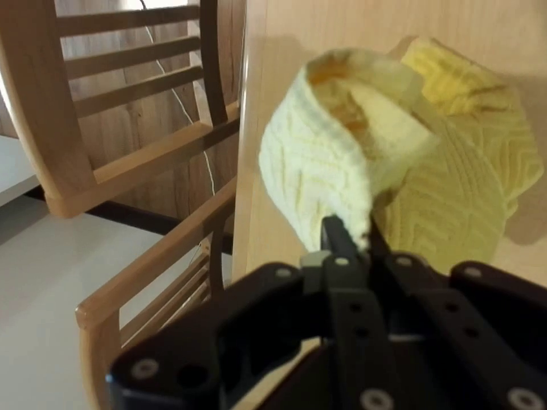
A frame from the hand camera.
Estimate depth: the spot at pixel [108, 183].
55.4 centimetres
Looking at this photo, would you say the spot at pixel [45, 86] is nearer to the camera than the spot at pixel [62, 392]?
yes
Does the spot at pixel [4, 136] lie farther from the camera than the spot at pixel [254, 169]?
yes
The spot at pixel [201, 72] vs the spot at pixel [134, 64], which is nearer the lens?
the spot at pixel [134, 64]
